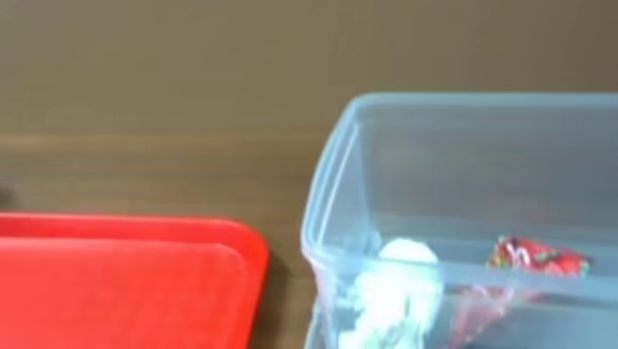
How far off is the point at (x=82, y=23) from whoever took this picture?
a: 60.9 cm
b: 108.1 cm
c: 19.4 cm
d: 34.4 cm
a: 60.9 cm
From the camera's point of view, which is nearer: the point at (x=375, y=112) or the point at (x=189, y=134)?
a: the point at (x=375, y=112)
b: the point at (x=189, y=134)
a: the point at (x=375, y=112)
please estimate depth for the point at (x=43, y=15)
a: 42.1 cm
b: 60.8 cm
b: 60.8 cm
